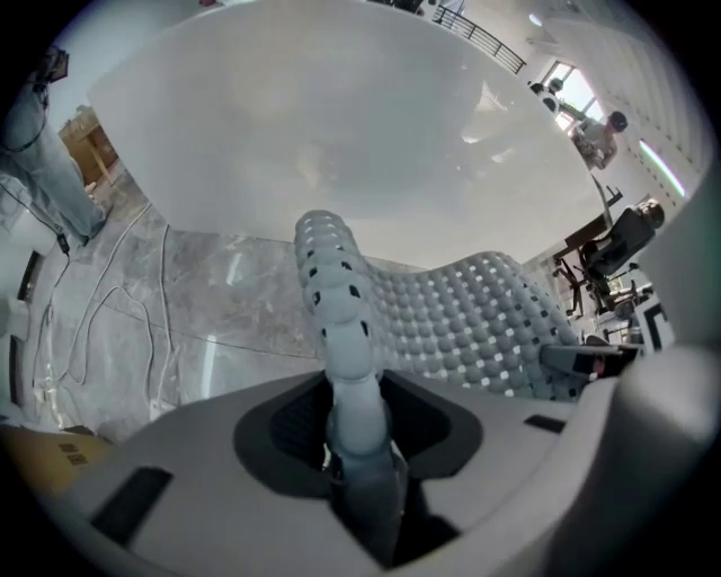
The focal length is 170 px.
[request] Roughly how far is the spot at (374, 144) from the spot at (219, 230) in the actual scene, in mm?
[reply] about 533 millimeters
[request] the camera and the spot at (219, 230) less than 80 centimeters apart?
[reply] yes
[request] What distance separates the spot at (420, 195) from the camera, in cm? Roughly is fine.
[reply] about 34 centimeters
